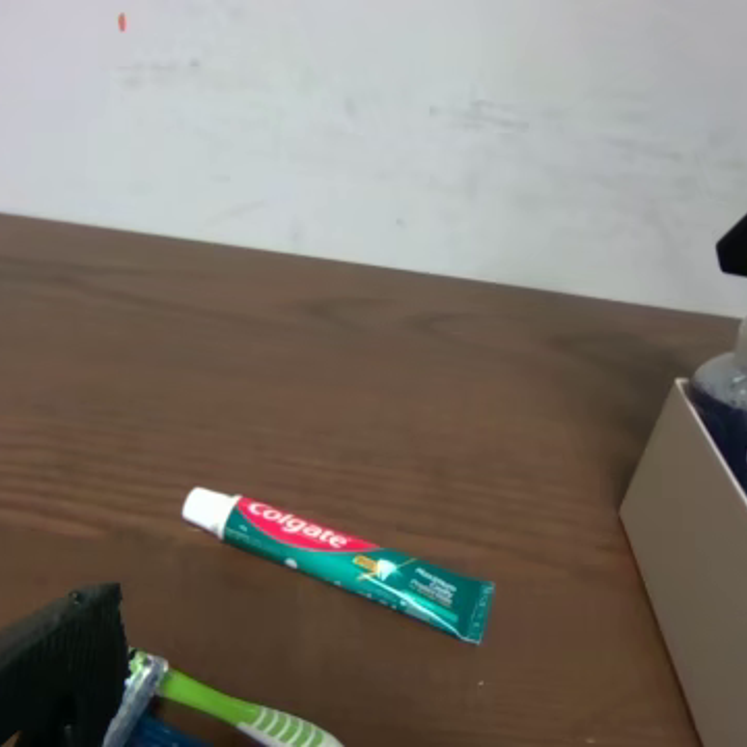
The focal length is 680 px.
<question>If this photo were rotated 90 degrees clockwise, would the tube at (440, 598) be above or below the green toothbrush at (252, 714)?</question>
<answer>below</answer>
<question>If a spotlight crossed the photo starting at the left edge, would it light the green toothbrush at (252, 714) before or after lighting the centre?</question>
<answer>before</answer>
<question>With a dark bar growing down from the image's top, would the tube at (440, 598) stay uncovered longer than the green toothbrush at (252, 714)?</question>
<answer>no</answer>
